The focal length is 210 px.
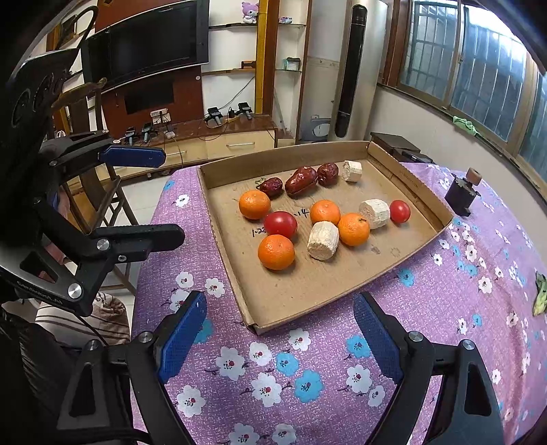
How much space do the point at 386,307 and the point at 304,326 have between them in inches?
3.29

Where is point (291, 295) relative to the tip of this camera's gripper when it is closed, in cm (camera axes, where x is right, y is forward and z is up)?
(1.1, 5.4, -1.7)

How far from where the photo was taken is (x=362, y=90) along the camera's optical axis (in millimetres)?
1394

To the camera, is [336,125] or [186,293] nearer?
[186,293]

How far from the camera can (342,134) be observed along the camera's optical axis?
5.701ft

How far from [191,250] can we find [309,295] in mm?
125

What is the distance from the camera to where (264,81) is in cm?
151.0

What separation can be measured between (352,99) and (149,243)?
1.92m

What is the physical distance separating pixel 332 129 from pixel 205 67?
1.35m

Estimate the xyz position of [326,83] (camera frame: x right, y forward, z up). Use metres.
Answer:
(0.467, 1.628, 1.481)

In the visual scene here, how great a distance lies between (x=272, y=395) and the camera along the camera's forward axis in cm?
12.6

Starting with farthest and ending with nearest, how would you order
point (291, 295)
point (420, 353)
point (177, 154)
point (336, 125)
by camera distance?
point (336, 125)
point (177, 154)
point (291, 295)
point (420, 353)

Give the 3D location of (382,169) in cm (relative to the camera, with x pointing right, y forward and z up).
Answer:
(18.4, 32.7, 11.7)

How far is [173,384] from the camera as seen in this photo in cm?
11.8

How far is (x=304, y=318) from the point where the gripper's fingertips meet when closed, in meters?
0.06

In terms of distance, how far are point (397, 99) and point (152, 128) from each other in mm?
2158

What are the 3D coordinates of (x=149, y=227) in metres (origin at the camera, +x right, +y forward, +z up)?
(-0.069, 0.097, 0.004)

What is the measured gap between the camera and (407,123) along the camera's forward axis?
4.369 feet

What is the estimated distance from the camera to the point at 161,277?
0.18 meters

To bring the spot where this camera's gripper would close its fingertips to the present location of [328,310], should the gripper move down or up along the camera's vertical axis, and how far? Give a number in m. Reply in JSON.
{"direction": "down", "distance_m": 0.030}

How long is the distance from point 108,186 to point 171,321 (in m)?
1.06

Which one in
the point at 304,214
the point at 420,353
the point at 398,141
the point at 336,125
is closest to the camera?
the point at 420,353

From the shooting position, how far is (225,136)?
4.994ft

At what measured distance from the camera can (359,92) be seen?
141.1cm

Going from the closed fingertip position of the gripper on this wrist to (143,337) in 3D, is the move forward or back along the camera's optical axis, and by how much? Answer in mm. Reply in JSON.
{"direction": "back", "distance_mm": 63}

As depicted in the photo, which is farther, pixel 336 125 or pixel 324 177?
pixel 336 125

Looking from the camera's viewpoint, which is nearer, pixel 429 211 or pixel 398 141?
pixel 429 211
